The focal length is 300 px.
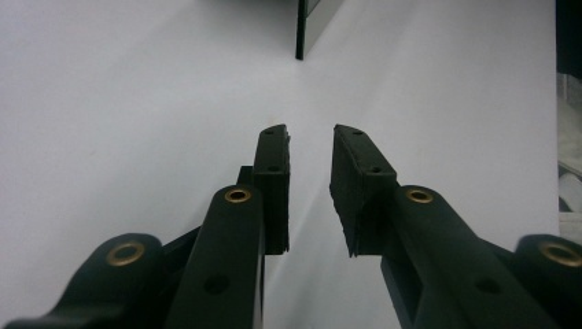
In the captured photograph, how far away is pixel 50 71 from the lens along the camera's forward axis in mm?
161

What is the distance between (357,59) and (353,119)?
5.4 centimetres

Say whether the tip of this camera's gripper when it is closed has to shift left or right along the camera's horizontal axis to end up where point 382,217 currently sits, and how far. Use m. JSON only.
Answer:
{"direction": "right", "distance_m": 0.020}

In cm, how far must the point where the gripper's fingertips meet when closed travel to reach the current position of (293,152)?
5.3

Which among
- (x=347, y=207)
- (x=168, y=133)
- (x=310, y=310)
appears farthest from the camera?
(x=168, y=133)

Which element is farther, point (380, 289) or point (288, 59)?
point (288, 59)

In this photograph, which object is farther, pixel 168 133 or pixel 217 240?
pixel 168 133

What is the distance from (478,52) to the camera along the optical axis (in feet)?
0.770

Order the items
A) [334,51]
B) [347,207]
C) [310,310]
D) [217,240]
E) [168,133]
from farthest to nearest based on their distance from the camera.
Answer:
[334,51] → [168,133] → [310,310] → [347,207] → [217,240]

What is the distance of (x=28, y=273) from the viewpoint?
4.49 inches

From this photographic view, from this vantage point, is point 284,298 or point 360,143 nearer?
point 360,143

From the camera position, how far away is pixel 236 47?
193 millimetres

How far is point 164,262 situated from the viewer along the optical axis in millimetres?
63

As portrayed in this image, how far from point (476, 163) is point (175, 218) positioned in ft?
0.563

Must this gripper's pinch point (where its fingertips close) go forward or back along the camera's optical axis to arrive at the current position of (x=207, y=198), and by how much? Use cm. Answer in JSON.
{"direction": "forward", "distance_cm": 3.3}

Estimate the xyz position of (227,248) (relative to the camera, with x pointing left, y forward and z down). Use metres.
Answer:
(0.013, 0.060, 0.017)

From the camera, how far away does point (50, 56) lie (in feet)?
0.546

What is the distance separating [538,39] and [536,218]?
0.188 metres

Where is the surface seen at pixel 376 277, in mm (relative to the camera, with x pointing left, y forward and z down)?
(-39, 135, 51)

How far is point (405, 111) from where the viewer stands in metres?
0.189

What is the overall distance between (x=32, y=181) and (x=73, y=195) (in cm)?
1.9

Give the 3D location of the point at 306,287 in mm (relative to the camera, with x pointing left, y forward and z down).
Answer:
(-7, 128, 53)

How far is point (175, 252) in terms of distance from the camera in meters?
0.070

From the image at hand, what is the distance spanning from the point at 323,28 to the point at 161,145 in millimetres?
144

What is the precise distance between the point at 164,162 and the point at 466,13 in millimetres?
279

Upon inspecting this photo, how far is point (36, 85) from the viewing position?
156 millimetres

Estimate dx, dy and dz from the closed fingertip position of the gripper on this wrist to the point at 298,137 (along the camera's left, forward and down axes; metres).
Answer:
(0.001, 0.058, -0.010)
